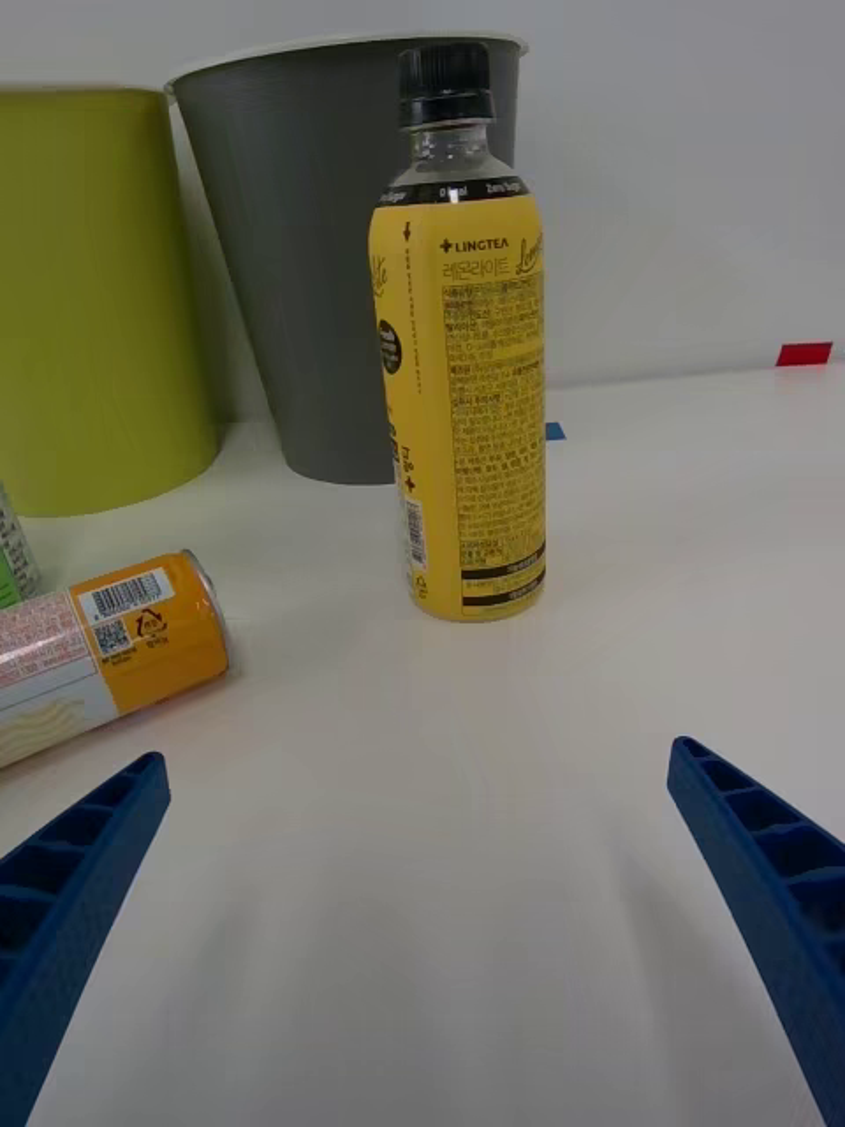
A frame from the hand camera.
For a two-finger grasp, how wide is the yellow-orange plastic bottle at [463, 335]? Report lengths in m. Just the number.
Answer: 0.059
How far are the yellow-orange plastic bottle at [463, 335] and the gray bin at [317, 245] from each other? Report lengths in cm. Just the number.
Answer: 16.9
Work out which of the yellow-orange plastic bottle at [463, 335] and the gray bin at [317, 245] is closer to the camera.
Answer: yellow-orange plastic bottle
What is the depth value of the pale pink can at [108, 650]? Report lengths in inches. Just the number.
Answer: 9.4
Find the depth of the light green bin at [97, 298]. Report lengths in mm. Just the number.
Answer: 388
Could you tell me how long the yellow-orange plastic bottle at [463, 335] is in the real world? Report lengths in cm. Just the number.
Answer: 20.3
